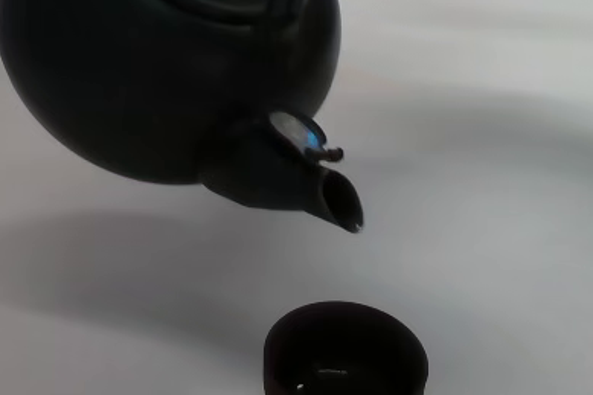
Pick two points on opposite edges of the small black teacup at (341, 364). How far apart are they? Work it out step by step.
Actual size ~ 5.1 cm
Edge pixels: (264, 364), (427, 364)
Apparent size = 427 - 264 = 163 px
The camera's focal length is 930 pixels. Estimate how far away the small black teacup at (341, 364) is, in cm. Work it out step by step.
Distance from the camera = focal length * actual size / apparent size = 930 * 5.1 / 163 = 29.1 cm
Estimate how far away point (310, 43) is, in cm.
30.3
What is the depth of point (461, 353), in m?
0.337
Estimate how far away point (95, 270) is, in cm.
37.8
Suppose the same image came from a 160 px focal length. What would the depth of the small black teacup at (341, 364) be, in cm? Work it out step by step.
Distance from the camera = focal length * actual size / apparent size = 160 * 5.1 / 163 = 5.0 cm
